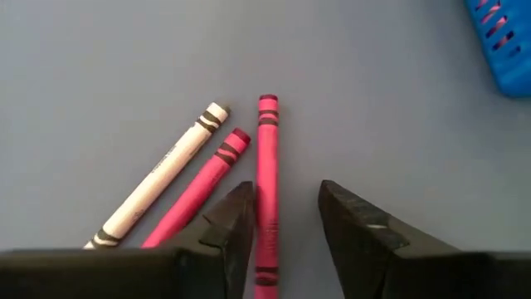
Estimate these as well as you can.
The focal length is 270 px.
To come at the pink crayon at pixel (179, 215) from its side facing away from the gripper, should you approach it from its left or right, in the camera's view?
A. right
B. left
B. left
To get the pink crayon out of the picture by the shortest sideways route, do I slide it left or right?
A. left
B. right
A. left
